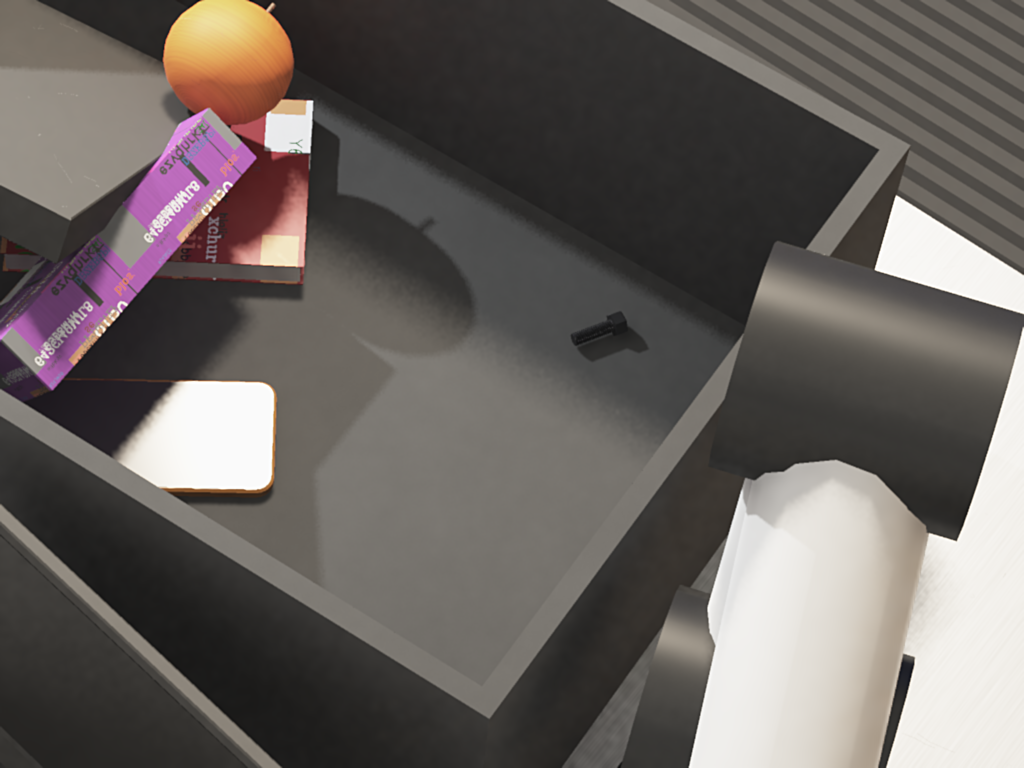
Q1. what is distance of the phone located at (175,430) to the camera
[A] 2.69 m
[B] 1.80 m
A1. B

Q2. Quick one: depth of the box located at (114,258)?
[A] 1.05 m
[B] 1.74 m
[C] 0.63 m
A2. B

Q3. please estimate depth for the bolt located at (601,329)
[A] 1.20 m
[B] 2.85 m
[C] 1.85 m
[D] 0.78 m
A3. C

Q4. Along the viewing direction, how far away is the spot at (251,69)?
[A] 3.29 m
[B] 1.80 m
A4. B

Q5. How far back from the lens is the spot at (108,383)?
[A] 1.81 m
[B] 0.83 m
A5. A

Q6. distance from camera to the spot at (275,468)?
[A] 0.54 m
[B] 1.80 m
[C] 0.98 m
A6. B

